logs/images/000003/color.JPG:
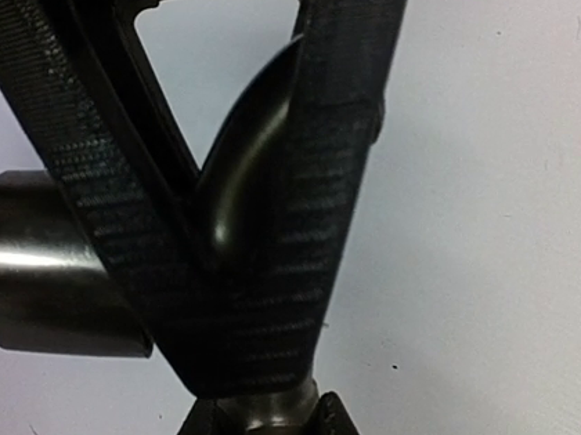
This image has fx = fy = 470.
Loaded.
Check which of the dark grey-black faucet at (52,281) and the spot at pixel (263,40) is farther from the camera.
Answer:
the spot at pixel (263,40)
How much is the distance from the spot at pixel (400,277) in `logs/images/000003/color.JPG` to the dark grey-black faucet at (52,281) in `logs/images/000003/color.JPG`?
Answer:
approx. 23.1 cm
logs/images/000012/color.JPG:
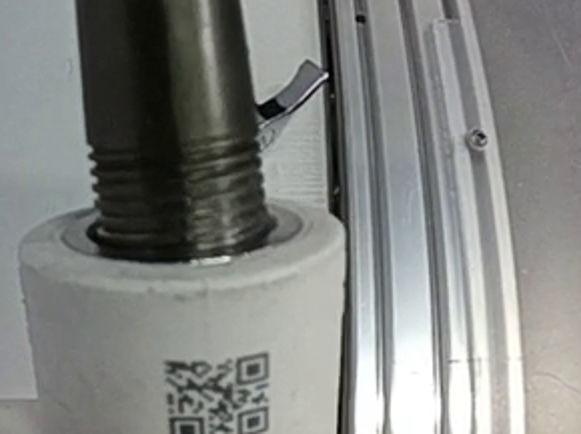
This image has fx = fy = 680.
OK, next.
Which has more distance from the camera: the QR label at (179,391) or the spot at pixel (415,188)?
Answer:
the spot at pixel (415,188)
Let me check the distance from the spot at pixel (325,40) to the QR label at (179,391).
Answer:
approx. 36.9 cm
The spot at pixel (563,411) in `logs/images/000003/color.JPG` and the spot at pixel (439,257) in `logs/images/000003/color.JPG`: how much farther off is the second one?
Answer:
approx. 5.8 cm
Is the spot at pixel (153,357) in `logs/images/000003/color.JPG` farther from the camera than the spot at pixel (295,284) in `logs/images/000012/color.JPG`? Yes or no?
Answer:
yes
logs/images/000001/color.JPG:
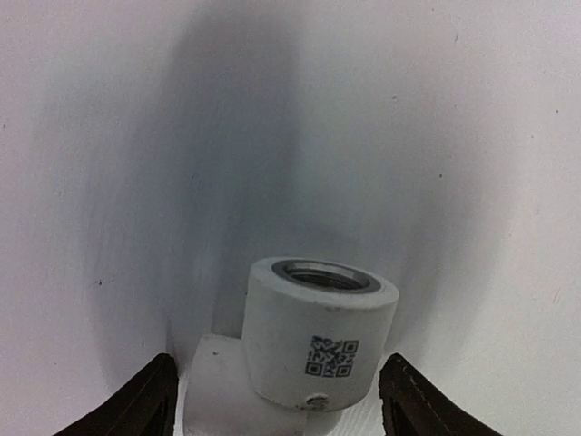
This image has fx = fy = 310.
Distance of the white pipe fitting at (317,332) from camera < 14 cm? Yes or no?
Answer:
yes
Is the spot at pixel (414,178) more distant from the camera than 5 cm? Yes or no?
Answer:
yes
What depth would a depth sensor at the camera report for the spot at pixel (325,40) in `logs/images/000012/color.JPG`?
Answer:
approx. 40.9 cm
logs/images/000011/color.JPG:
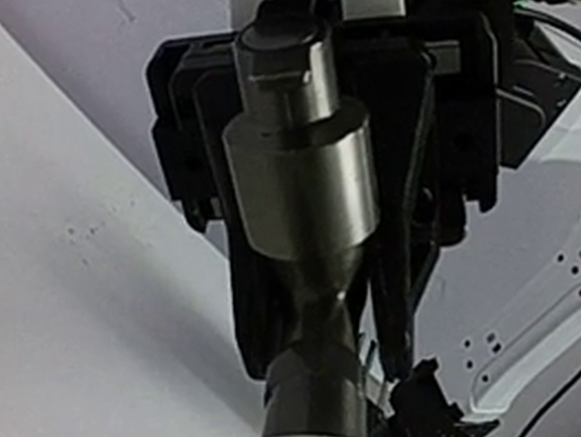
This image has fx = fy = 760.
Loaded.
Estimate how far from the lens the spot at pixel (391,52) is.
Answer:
approx. 19.1 cm
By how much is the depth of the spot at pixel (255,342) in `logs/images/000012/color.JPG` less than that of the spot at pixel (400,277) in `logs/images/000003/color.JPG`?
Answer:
21.0 cm
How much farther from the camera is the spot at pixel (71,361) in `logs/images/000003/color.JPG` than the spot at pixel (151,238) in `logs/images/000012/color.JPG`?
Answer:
39.3 cm
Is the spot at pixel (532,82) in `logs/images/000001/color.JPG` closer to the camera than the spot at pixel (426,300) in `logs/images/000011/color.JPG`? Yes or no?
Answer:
yes
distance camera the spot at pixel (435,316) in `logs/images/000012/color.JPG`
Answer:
approx. 34.0 cm
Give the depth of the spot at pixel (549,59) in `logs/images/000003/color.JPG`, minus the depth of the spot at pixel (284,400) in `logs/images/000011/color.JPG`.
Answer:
10.4 cm
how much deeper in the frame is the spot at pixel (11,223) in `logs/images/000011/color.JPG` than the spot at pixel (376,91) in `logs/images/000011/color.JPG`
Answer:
approx. 43.1 cm
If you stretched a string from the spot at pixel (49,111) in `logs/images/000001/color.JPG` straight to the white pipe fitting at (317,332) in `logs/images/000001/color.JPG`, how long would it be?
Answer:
approx. 11.1 cm
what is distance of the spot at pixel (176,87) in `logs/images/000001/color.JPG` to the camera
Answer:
approx. 8.8 cm
